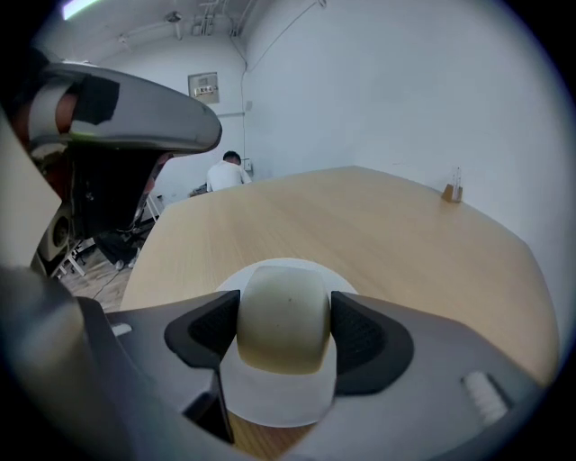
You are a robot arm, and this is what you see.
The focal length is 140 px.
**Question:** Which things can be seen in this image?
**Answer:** A gripper, a pale rounded object, a plate, a table, a person and white walls are in view.

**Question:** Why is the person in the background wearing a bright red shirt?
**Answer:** The person's shirt is white, not red.

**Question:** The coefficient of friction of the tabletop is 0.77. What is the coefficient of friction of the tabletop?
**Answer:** It is 0.77.

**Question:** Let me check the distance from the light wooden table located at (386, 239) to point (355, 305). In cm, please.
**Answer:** 21.3 cm.

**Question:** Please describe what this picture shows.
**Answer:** A gripper with black-tipped fingers holds a pale, rounded object above a white plate on a wooden table, with a person in the background of a white-walled room.

